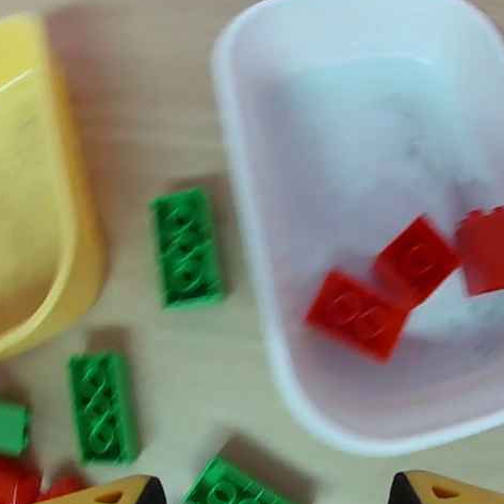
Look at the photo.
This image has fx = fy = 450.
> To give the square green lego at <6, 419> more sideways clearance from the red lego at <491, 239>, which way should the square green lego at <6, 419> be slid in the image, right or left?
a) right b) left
b) left
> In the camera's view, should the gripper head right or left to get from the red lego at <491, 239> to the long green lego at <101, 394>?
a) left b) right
a) left
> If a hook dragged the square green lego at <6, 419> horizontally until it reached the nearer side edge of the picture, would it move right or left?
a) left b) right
a) left
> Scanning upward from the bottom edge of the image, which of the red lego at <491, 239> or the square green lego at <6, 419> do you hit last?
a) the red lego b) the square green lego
a) the red lego
